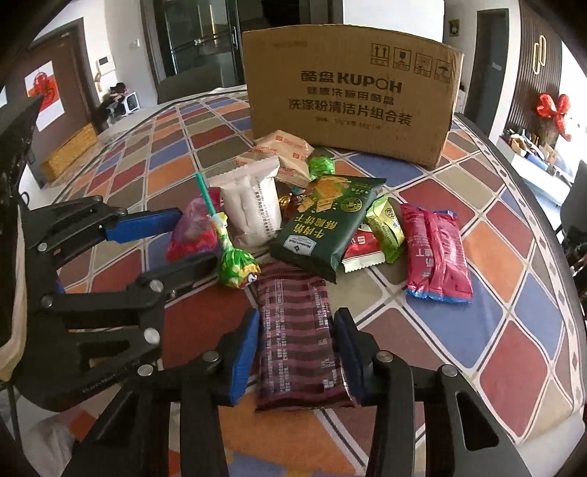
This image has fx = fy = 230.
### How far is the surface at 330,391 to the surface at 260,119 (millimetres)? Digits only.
273

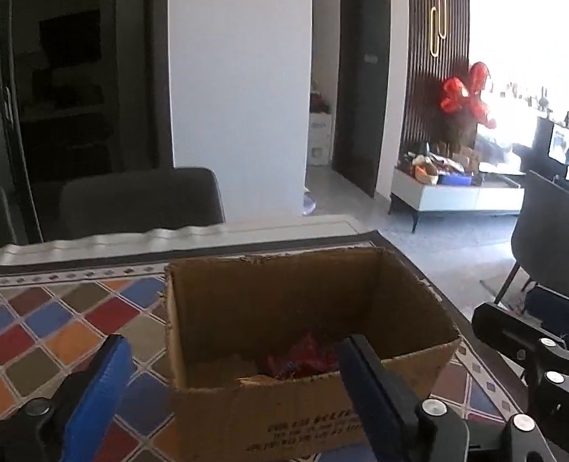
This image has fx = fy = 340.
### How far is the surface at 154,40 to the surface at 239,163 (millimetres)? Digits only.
645

